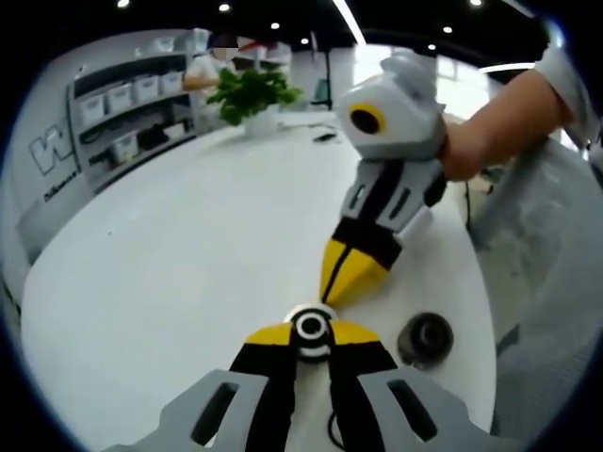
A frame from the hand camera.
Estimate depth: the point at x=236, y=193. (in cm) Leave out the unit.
32.5

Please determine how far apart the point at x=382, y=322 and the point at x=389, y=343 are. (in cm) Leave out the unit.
1.9

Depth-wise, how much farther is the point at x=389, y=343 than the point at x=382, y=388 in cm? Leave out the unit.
7.4

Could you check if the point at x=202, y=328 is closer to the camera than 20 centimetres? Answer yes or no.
Yes.

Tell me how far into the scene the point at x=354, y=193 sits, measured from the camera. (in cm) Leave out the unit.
16.7

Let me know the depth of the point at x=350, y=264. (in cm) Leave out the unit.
13.3

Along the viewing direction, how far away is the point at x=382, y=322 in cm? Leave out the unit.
13.8

